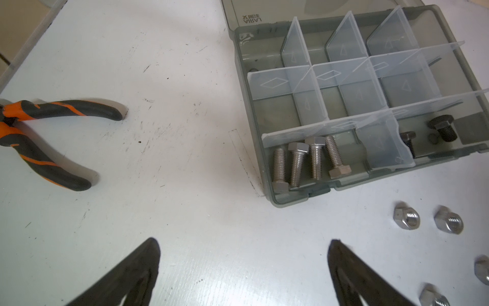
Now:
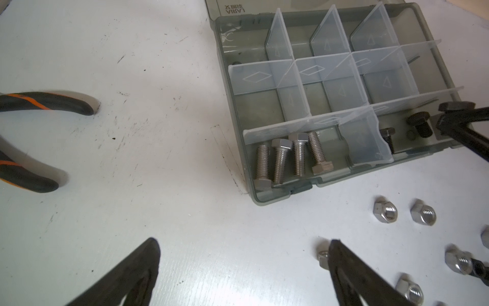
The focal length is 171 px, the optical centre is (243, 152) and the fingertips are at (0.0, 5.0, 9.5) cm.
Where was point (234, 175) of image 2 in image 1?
[251, 178]
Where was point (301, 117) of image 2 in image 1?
[317, 121]
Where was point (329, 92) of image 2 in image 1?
[345, 96]
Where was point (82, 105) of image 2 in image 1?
[112, 111]
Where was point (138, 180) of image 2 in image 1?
[161, 181]
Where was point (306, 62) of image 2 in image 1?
[322, 67]
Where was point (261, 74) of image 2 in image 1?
[278, 80]
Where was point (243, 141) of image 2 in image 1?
[262, 145]
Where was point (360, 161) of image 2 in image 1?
[378, 165]
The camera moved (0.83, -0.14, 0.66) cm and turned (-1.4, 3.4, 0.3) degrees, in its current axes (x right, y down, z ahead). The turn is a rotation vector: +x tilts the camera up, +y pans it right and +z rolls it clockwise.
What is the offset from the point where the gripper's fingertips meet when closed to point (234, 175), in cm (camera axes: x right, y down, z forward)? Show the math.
In image 1: (251, 178)
Lens distortion: small
Without the rotation = (251, 178) rotated by (1.4, -3.4, -0.3) degrees = (241, 174)
Shift in x = 241 − 234 = 7 px, too small to triangulate
Depth ≈ 20.8 cm
Right of the camera ≈ -1.1 cm
Down from the camera ≈ 2.6 cm
From the fingertips = (right, down, depth) − fingertips = (-1.1, 2.6, 20.8) − (0.0, 5.0, 9.5) = (-1.1, -2.4, 11.3) cm
If I closed now, would that point be between the fingertips? no
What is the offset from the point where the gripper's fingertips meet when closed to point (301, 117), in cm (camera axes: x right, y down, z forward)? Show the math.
In image 1: (317, 121)
Lens distortion: small
Without the rotation = (317, 121) rotated by (1.4, -3.4, -0.3) degrees = (305, 117)
Shift in x = 305 − 301 = 4 px, too small to triangulate
Depth ≈ 18.8 cm
Right of the camera ≈ 6.3 cm
Down from the camera ≈ -3.6 cm
From the fingertips = (right, down, depth) − fingertips = (6.3, -3.6, 18.8) − (0.0, 5.0, 9.5) = (6.3, -8.6, 9.3) cm
If I closed now, would that point be between the fingertips? no
